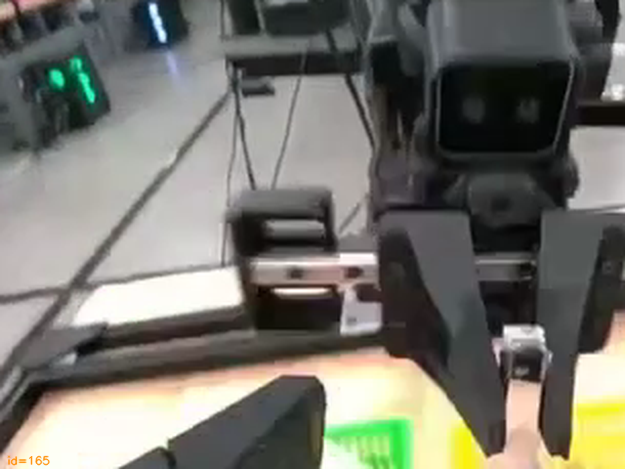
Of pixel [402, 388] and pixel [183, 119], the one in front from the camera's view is pixel [402, 388].
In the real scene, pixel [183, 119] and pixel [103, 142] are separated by 0.49m, point to point.
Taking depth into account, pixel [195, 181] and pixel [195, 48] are 2.72m apart.
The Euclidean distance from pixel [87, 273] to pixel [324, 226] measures 2.79m.
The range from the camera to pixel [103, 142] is 4.43m.
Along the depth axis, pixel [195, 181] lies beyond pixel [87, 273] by 0.63m.
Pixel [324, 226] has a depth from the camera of 0.23m.
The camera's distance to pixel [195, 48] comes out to 5.88m.
